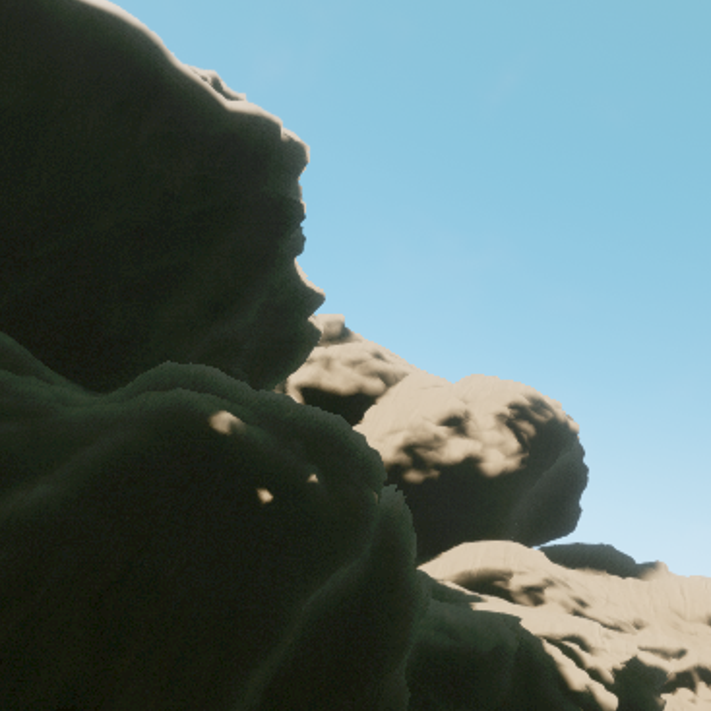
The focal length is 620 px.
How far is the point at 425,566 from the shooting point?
7069 centimetres

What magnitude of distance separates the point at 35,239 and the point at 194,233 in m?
7.25

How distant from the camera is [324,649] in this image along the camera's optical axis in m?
17.1

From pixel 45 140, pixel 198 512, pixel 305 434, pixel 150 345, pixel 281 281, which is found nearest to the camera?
pixel 198 512

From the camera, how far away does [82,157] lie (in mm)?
28052

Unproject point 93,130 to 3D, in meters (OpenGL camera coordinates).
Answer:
(-12.07, 10.21, -28.44)

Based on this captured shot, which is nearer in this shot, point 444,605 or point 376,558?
point 376,558

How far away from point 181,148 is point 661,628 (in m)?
67.0

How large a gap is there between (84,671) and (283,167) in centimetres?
3572

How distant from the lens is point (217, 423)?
564 inches

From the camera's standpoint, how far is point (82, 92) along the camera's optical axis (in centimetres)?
2822

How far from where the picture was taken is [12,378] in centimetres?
1830

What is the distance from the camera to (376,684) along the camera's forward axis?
16713 mm

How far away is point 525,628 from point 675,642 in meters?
37.6

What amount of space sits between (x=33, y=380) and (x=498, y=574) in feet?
191

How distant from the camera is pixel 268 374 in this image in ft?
177

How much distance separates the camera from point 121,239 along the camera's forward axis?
91.9 feet

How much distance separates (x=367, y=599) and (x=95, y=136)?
23.5 meters

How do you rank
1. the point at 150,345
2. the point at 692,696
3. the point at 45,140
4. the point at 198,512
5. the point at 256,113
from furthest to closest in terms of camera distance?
the point at 692,696
the point at 256,113
the point at 150,345
the point at 45,140
the point at 198,512

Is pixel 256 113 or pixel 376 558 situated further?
pixel 256 113

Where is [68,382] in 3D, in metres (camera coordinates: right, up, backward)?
(-10.82, -1.05, -22.67)

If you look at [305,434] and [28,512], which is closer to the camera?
[28,512]

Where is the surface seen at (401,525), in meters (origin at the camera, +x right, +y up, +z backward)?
(1.44, -5.55, -19.84)
